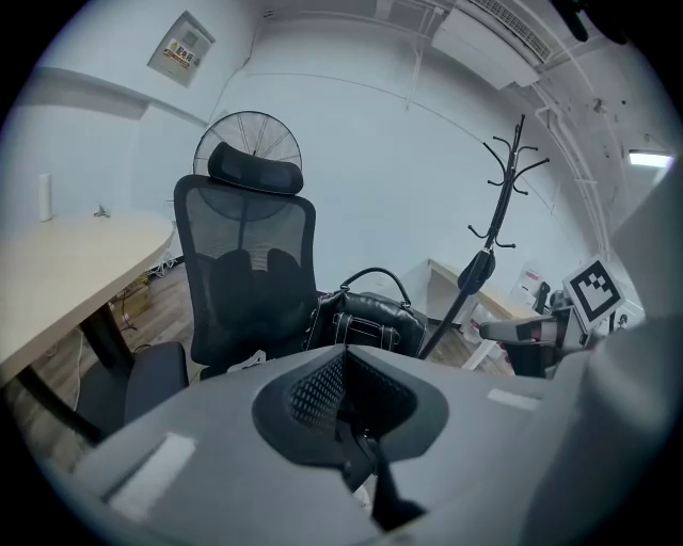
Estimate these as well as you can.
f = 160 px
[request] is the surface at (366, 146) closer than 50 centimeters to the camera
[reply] No
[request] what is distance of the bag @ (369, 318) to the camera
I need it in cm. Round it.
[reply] Approximately 21 centimeters
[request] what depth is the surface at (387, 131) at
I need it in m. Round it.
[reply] Approximately 1.07 meters
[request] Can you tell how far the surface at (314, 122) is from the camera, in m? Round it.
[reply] Approximately 1.04 meters
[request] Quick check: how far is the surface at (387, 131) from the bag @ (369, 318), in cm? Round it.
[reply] Approximately 154 centimeters
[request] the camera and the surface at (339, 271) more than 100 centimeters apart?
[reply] Yes
